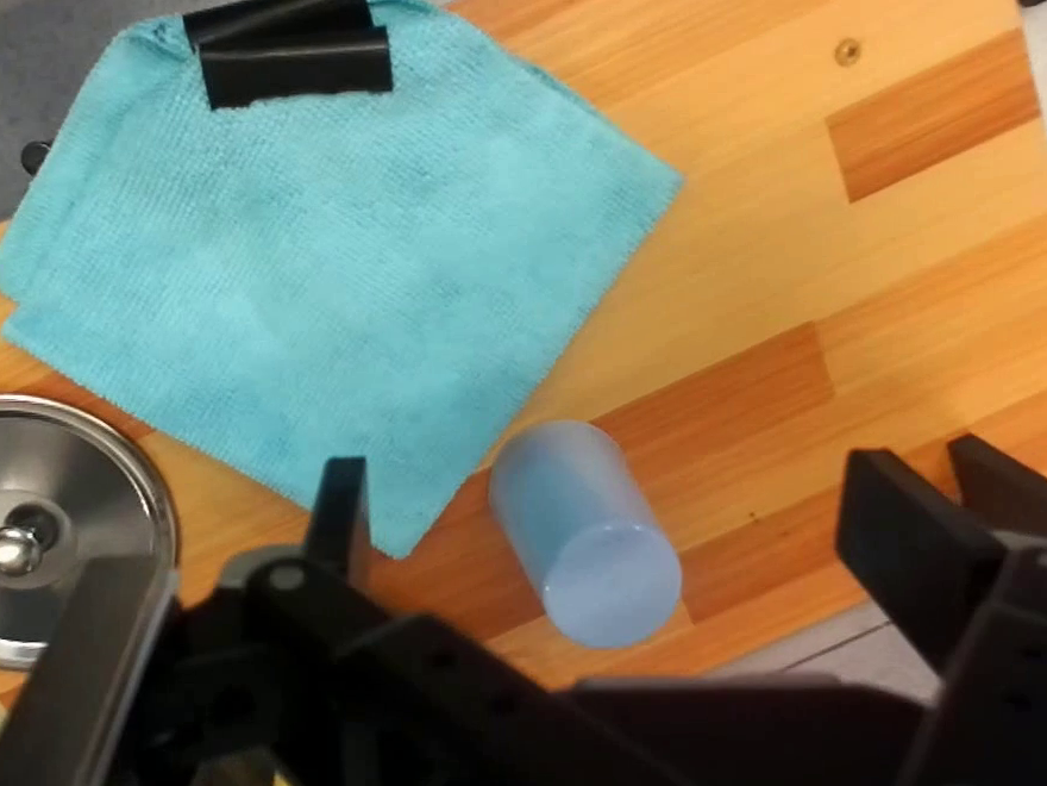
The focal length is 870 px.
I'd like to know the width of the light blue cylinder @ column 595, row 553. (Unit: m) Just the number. 0.040
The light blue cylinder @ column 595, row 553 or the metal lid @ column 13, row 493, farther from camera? metal lid
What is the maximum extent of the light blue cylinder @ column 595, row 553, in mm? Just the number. 76
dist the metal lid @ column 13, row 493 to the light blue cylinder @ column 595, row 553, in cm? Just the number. 19.0
